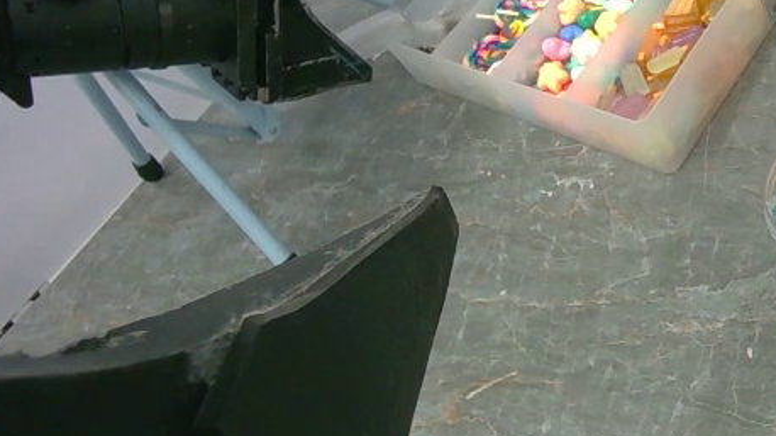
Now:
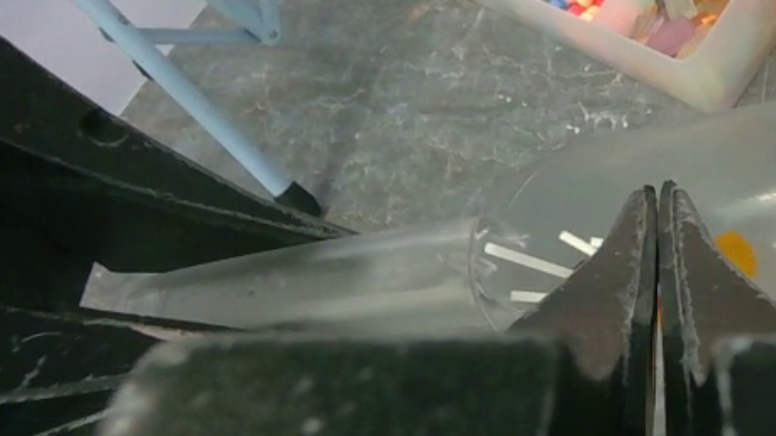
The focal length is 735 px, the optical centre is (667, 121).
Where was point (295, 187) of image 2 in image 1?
[294, 258]
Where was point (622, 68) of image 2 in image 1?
[588, 140]
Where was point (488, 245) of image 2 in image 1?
moved
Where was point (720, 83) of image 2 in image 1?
[670, 144]
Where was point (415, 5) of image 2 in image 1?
[403, 103]
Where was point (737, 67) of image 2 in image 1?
[684, 130]
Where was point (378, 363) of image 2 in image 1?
on the gripper
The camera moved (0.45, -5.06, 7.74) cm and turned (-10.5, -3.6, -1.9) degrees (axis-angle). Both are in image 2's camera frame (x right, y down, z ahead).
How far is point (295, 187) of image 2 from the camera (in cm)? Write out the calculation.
In image 1: (294, 258)
Lens distortion: small
With the camera's turn undone = (294, 258) rotated by (10.5, 3.6, 1.9) degrees = (354, 109)
Disparity in y = 109 - 187 = -78 px
Pixels from centre = 109 - 121 = -12 px
Depth = (focal length * move down - pixels from centre * move ahead) / disparity = (735 * (-5.06) - (-12) * 7.74) / (-78) = (-3719.1 - (-92.88)) / (-78) = -3626.22 / (-78) = 46.5 cm
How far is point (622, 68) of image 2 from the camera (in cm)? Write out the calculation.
In image 1: (588, 140)
Lens distortion: small
With the camera's turn undone = (588, 140) rotated by (10.5, 3.6, 1.9) degrees = (636, 3)
Disparity in y = 3 - 68 = -65 px
Pixels from centre = 3 - 121 = -118 px
Depth = (focal length * move down - pixels from centre * move ahead) / disparity = (735 * (-5.06) - (-118) * 7.74) / (-65) = (-3719.1 - (-913.32)) / (-65) = -2805.78 / (-65) = 43.2 cm
